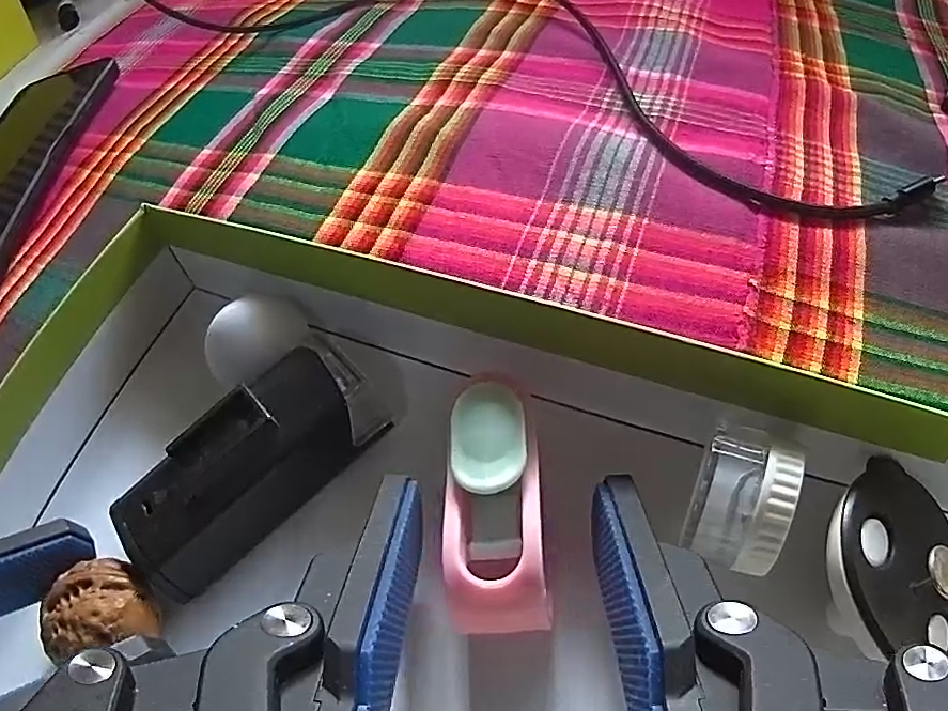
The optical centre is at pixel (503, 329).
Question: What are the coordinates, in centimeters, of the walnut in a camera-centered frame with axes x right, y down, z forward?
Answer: (-7.9, 5.4, 10.5)

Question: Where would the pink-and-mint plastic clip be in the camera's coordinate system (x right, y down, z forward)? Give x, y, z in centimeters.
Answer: (-0.2, 3.6, 11.2)

